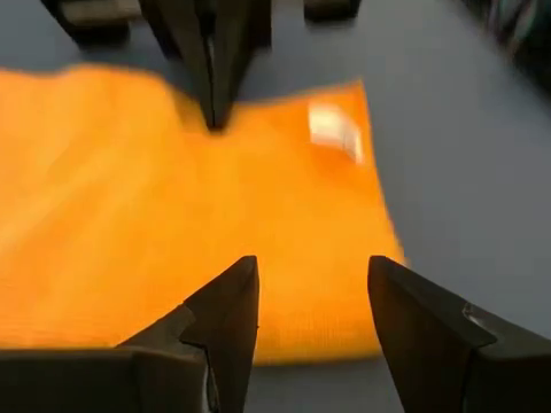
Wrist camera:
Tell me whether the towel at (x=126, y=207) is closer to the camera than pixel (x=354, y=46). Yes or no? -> yes
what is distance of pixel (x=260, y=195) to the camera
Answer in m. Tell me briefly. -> 0.198 meters or so.
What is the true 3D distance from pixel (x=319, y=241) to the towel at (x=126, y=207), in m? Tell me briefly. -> Around 0.095 meters.
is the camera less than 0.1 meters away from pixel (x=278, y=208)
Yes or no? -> no
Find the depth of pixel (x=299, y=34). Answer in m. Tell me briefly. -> It's roughly 0.313 meters from the lens.
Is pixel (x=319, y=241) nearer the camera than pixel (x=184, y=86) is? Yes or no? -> yes
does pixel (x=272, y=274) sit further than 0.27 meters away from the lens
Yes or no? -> no
